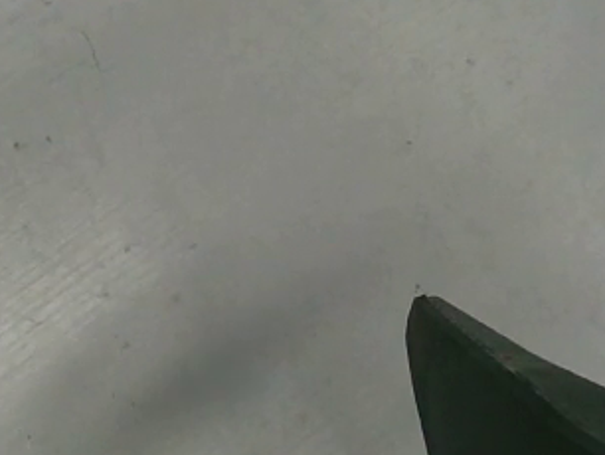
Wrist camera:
(1) camera to pixel x=511, y=353 distance pls
Answer in centimetres. Just the number.
Solution: 11
(2) Distance of pixel x=248, y=190 from camera < 20 centimeters? Return a boolean.
Solution: false
(3) Can you estimate how far pixel x=511, y=353 is from pixel x=437, y=208, in centimetres? Just the number.
Solution: 19
